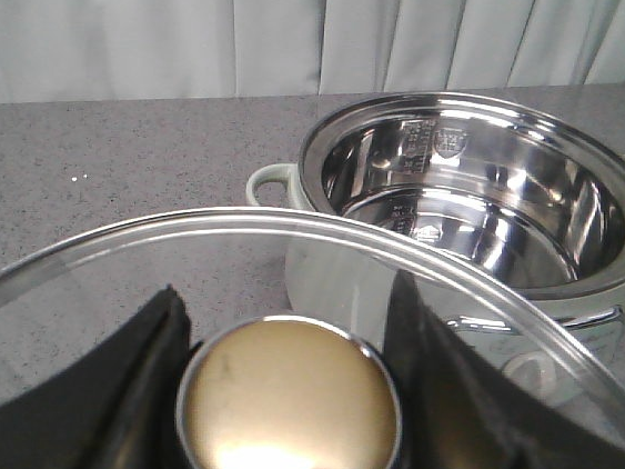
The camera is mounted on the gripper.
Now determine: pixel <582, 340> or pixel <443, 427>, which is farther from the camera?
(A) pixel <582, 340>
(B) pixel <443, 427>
A
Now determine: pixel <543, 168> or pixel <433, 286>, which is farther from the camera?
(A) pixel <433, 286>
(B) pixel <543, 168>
B
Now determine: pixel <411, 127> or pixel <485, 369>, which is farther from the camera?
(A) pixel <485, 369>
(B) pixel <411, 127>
B
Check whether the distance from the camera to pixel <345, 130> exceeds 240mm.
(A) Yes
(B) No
A
